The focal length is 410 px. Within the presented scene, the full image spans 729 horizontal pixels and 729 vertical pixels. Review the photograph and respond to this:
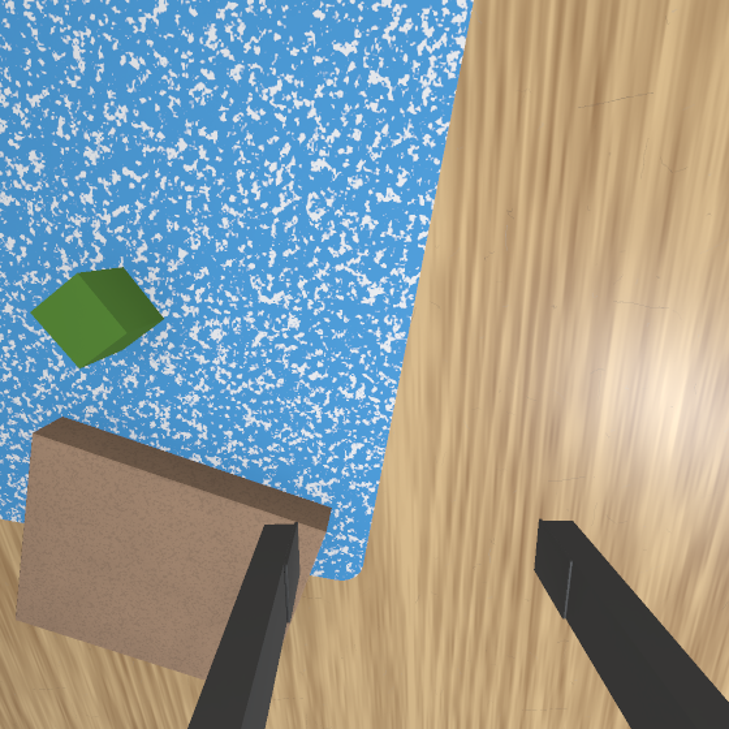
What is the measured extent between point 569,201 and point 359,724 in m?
0.384

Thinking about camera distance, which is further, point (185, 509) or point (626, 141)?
point (185, 509)

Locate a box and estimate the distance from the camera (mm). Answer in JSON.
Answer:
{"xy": [143, 544], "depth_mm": 241}

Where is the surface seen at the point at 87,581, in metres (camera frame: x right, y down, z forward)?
(-0.170, 0.133, 0.253)

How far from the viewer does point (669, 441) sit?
0.226m

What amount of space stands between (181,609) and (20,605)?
0.354 feet

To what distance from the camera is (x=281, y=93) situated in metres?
0.185

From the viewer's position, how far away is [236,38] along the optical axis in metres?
0.180

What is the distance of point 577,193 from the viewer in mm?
192

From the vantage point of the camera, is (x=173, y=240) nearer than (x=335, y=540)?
Yes

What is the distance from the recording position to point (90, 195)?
20.5cm

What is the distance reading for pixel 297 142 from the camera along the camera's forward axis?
191 millimetres

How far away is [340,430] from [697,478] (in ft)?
0.665

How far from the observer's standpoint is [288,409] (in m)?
0.233

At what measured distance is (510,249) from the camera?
201mm

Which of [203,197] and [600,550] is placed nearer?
[203,197]

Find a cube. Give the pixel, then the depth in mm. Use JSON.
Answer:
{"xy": [96, 314], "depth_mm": 189}

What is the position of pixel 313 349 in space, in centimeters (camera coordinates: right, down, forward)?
(-2.8, -0.8, 22.1)

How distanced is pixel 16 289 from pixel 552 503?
0.324m
